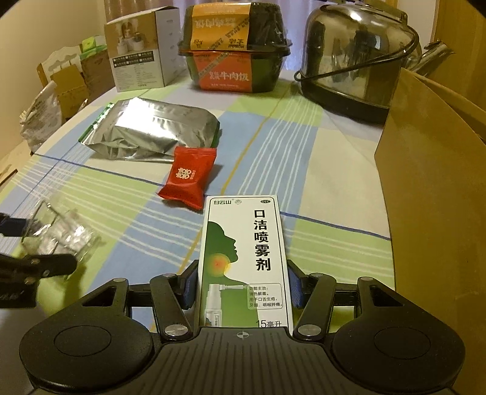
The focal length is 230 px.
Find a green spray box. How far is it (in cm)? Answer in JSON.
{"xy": [243, 261], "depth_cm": 12.5}
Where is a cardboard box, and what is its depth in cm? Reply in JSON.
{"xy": [425, 188], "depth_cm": 12.6}
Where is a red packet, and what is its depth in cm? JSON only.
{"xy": [190, 178], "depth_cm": 21.0}
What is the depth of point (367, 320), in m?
0.056
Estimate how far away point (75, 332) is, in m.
0.044
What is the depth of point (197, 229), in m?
0.191
